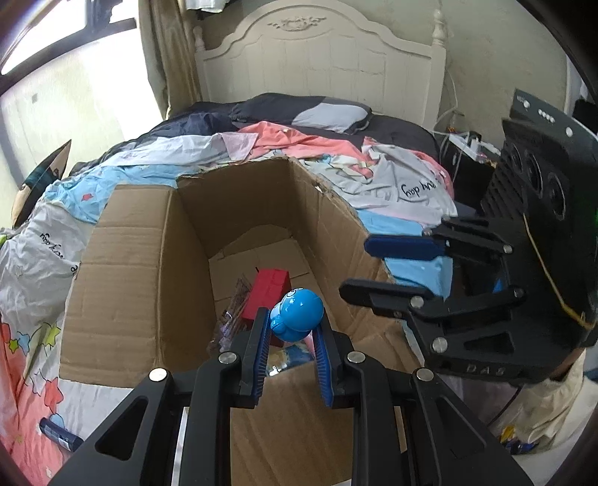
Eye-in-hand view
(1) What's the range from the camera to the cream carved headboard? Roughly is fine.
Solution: About 32 in.
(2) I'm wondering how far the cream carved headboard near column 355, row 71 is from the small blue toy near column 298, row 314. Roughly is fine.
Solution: About 48 in, straight-line.
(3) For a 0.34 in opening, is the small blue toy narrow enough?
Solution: no
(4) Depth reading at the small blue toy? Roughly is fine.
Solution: About 4 in from the camera.
